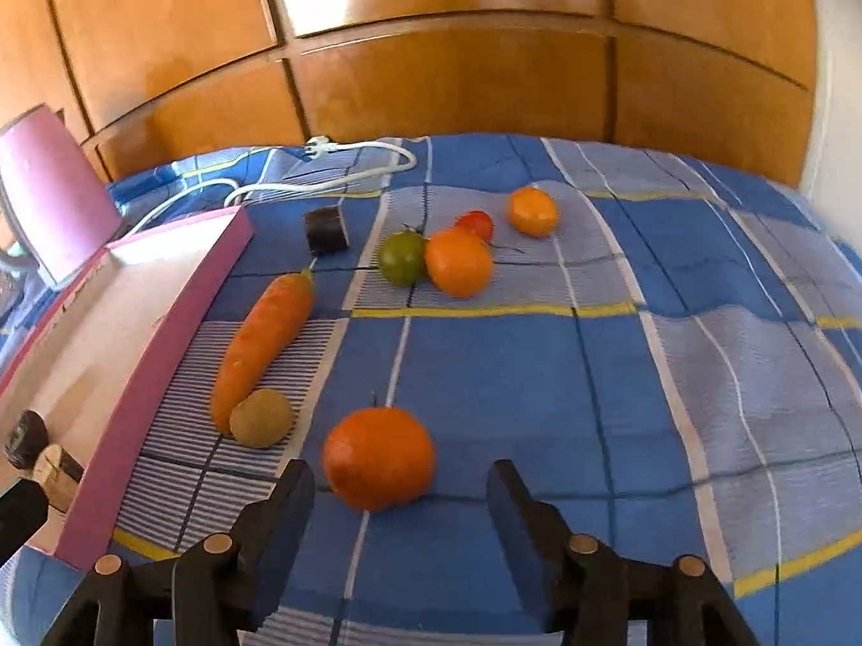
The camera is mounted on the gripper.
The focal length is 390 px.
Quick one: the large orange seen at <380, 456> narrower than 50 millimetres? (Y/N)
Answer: Y.
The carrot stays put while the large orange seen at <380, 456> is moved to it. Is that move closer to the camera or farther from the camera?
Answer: Farther.
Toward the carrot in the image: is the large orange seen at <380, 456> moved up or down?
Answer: Up.
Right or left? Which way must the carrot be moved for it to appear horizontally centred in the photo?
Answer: Right.
